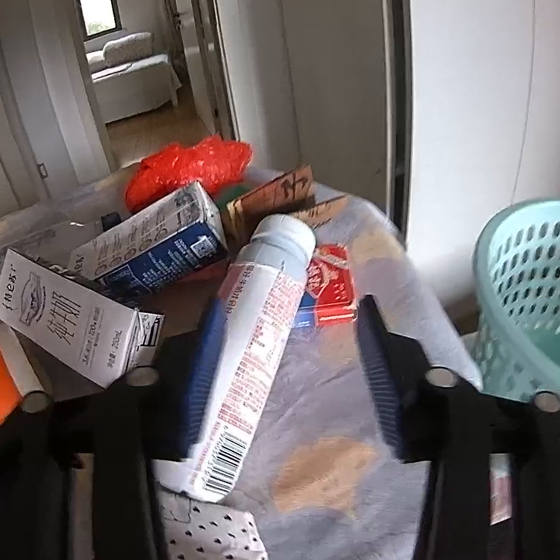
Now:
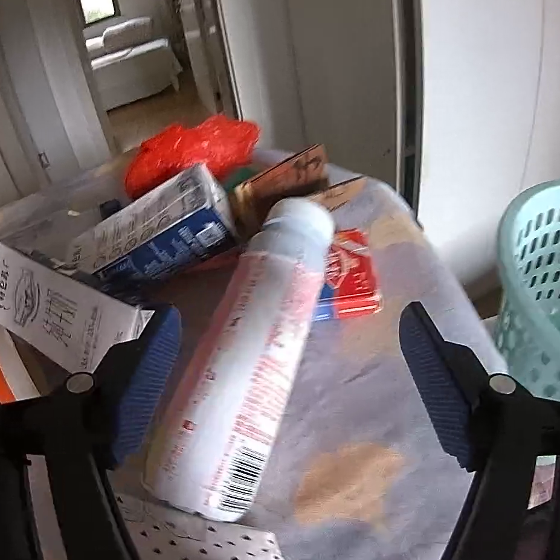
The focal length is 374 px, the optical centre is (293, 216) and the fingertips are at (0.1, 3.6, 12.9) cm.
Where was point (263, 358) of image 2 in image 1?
[246, 355]
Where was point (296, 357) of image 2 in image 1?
[276, 356]
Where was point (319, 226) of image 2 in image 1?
[302, 240]
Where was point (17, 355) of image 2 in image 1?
[22, 352]
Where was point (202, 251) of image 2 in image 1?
[196, 261]
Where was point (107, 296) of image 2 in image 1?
[109, 299]
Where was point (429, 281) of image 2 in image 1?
[405, 293]
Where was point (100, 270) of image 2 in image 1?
[101, 277]
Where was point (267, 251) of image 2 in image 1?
[253, 262]
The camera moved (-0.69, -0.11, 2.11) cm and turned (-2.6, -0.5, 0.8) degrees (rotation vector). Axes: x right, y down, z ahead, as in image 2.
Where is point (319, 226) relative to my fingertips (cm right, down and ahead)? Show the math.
Match in image 1: (302, 240)
Lens distortion: small
Without the rotation = (302, 240) rotated by (2.6, 0.5, -0.8) degrees = (305, 223)
Parallax in x = 305 − 319 = -14 px
Pixels from centre = 305 − 293 = 12 px
Depth = (focal length × move right − pixels from centre × move ahead) ÷ parallax = (374 × (-0.69) − 12 × 2.11) ÷ (-14) = (-258.06 − 25.32) ÷ (-14) = -283.38 ÷ (-14) = 20.2 cm
Right of the camera = (x − centre x) × depth ÷ focal length = (319 − 293) × 20.2 ÷ 374 = 1.4 cm
Down from the camera = (y − centre y) × depth ÷ focal length = (226 − 216) × 20.2 ÷ 374 = 0.5 cm
From the fingertips = (right, down, depth) − fingertips = (1.4, 0.5, 20.2) − (0.1, 3.6, 12.9) = (1.3, -3.1, 7.3) cm
Would the fingertips close on that exact spot? no
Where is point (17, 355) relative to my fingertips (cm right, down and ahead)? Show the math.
Match in image 1: (22, 352)
Lens distortion: noticeable, but triangulation still works here
Without the rotation = (22, 352) rotated by (2.6, 0.5, -0.8) degrees = (33, 336)
Parallax in y = 336 − 355 = -19 px
Pixels from centre = 336 − 216 = 120 px
Depth = (focal length × move down − pixels from centre × move ahead) ÷ parallax = (374 × (-0.11) − 120 × 2.11) ÷ (-19) = (-41.14 − 253.2) ÷ (-19) = -294.34 ÷ (-19) = 15.5 cm
Right of the camera ≈ -15.4 cm
Down from the camera ≈ 7.8 cm
From the fingertips = (right, down, depth) − fingertips = (-15.4, 7.8, 15.5) − (0.1, 3.6, 12.9) = (-15.5, 4.2, 2.6) cm
Would the fingertips close on that exact spot? no
